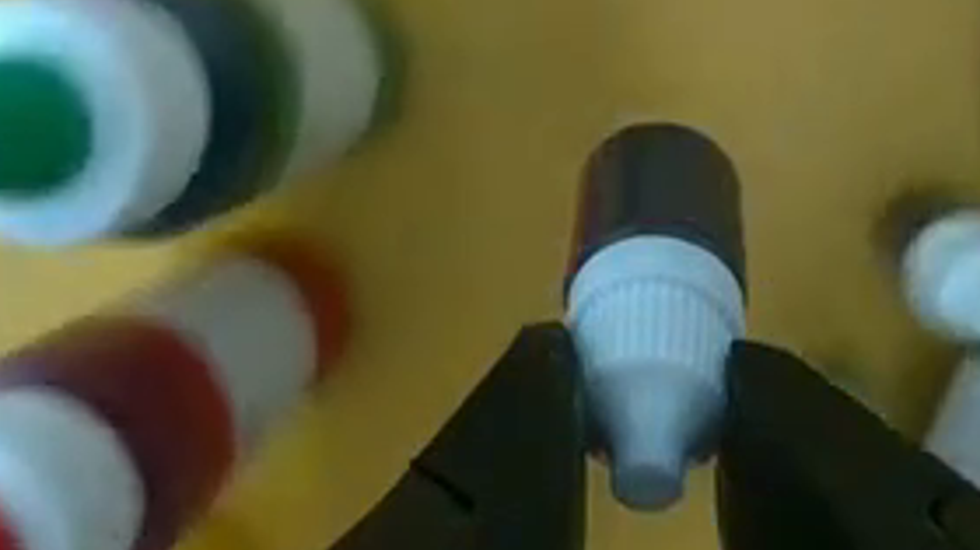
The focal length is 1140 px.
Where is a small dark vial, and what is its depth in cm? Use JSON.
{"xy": [652, 211], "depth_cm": 11.3}
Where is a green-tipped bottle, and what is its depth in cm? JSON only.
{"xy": [113, 103], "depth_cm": 11.7}
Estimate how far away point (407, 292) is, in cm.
21.9
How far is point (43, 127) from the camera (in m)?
0.111
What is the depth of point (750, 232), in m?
0.210
